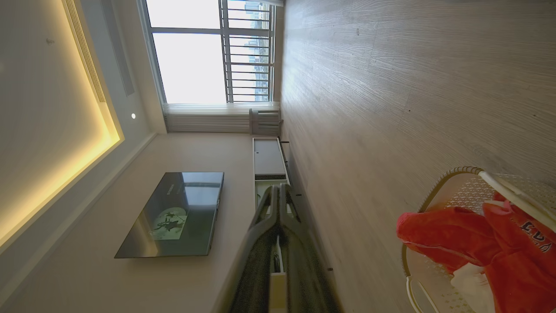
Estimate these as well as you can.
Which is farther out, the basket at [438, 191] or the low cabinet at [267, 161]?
the low cabinet
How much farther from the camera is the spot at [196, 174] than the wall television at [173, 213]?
0.58 meters
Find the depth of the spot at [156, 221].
2.11 meters
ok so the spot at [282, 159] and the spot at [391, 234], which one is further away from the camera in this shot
the spot at [282, 159]
